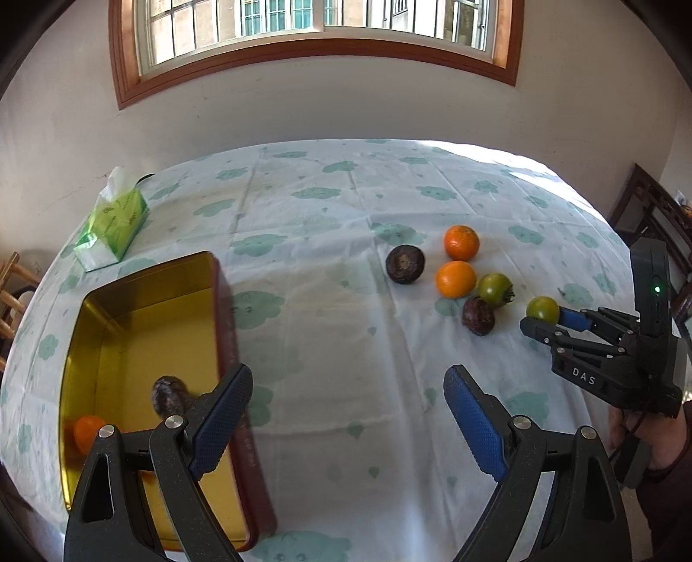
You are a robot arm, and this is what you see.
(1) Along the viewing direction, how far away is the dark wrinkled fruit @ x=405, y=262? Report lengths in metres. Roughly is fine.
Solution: About 0.24 m.
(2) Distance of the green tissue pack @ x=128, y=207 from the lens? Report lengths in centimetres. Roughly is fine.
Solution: About 30 cm.
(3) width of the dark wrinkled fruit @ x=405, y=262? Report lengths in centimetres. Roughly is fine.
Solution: About 4 cm.
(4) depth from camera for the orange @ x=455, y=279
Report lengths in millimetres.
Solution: About 228 mm.
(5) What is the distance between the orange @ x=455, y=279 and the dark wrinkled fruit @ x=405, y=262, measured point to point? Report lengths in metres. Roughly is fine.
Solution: About 0.05 m.
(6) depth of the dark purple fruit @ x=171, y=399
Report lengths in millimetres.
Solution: About 149 mm.
